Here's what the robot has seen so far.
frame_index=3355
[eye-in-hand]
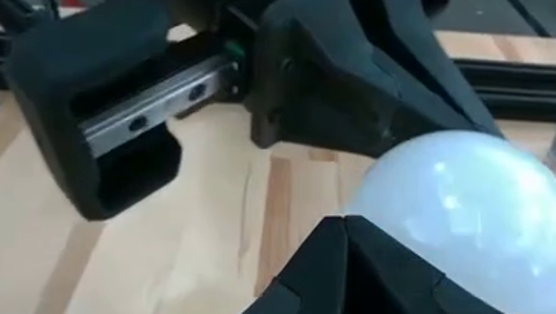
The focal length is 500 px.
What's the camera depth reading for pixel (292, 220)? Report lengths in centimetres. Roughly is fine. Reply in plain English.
The z-distance from the camera to pixel (292, 220) is 31 cm.
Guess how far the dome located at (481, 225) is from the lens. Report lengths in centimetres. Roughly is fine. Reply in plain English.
The depth of the dome located at (481, 225) is 11 cm.
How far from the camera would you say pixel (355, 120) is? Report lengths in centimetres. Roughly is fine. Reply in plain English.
Pixel (355, 120) has a depth from the camera of 16 cm.
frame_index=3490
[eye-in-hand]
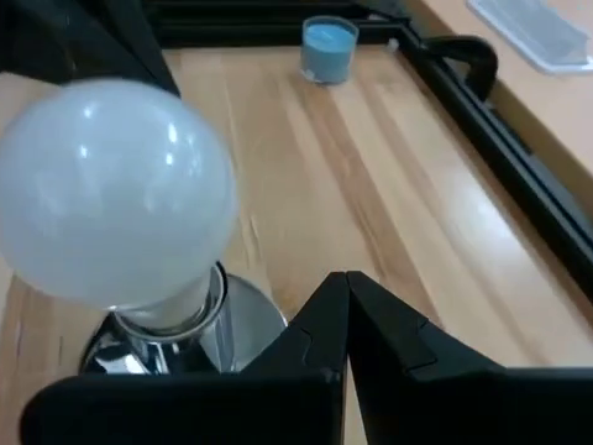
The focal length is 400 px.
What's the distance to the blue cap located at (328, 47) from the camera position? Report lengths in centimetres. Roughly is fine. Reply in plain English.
The camera is separated from the blue cap located at (328, 47) by 35 cm.
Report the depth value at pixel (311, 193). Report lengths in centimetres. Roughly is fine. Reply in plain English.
The photo places pixel (311, 193) at a depth of 29 cm.
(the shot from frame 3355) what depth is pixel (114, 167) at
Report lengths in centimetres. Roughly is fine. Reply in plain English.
The distance from the camera to pixel (114, 167) is 15 cm.
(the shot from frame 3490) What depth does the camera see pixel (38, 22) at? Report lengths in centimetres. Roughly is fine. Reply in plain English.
The z-distance from the camera to pixel (38, 22) is 13 cm.
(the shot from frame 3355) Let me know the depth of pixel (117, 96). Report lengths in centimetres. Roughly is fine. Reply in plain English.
By my estimate, pixel (117, 96) is 14 cm from the camera.
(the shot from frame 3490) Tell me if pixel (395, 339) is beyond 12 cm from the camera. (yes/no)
no
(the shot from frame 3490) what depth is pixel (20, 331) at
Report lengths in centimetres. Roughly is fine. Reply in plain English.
Pixel (20, 331) lies at roughly 21 cm from the camera.
